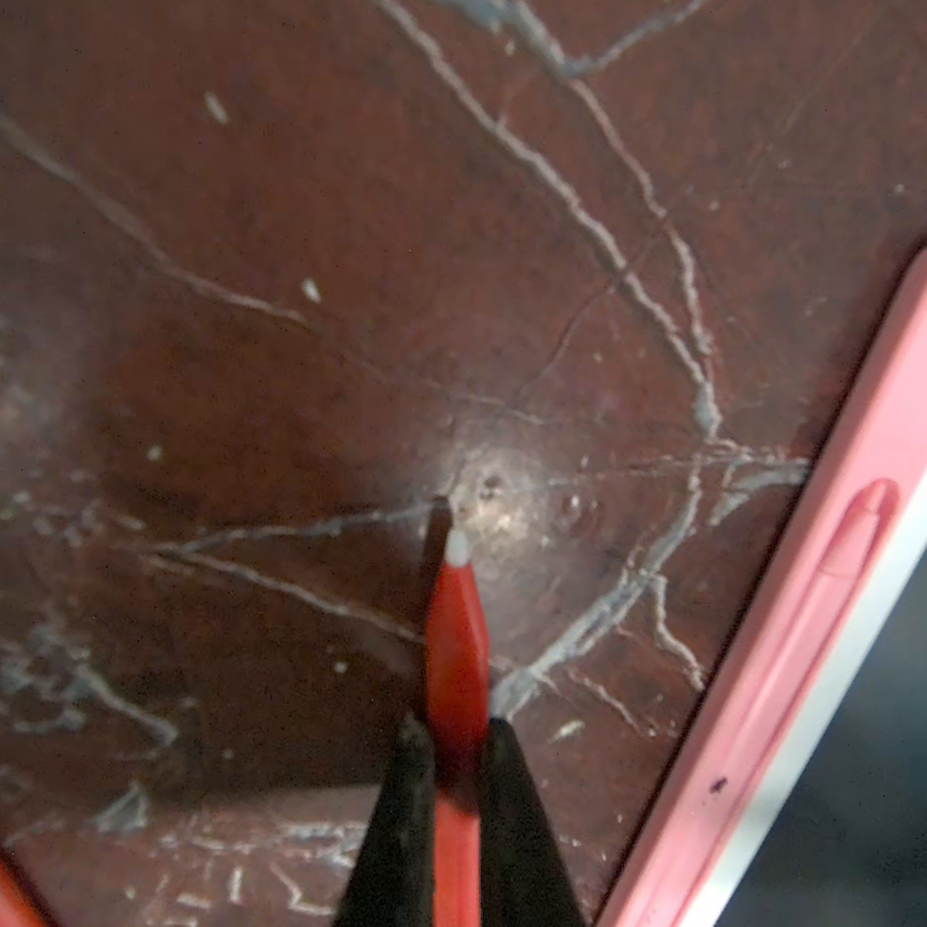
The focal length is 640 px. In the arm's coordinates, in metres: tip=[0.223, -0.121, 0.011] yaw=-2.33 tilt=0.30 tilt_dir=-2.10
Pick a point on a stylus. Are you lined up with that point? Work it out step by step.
Stylus: pixel (455, 632)
Where the gripper would land: (455, 743)
Error right in the image ≈ 0.000 m
Error up in the image ≈ 0.023 m
Image right, in the arm's axes = (cos(yaw), sin(yaw)) = (cos(-2.33), sin(-2.33)) = (-0.688, -0.725)
Image up, in the arm's axes = (-sin(yaw), cos(yaw)) = (0.725, -0.688)
Move = error right · image right + error up · image up = 0.000 · (-0.688, -0.725) + 0.023 · (0.725, -0.688) = (0.017, -0.016) m
Target = tip + move = (0.223, -0.121) + (0.017, -0.016) = (0.240, -0.137) m
Distance to move = √(0.017² + (-0.016)²) = 0.023 m
Lined up (within 0.02 m)? 0.023 ≥ 0.02, so no
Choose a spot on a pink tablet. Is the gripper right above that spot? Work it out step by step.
Pink tablet: pixel (903, 428)
Where the gripper would land: (455, 743)
Error right in the image ≈ 0.066 m
Error up in the image ≈ 0.042 m
Image right, in the arm's axes = (cos(yaw), sin(yaw)) = (cos(-2.33), sin(-2.33)) = (-0.688, -0.725)
Image up, in the arm's axes = (-sin(yaw), cos(yaw)) = (0.725, -0.688)
Move = error right · image right + error up · image up = 0.066 · (-0.688, -0.725) + 0.042 · (0.725, -0.688) = (-0.015, -0.077) m
Target = tip + move = (0.223, -0.121) + (-0.015, -0.077) = (0.208, -0.198) m
Distance to move = √((-0.015)² + (-0.077)²) = 0.078 m
Lined up (within 0.02 m)? 0.078 ≥ 0.02, so no
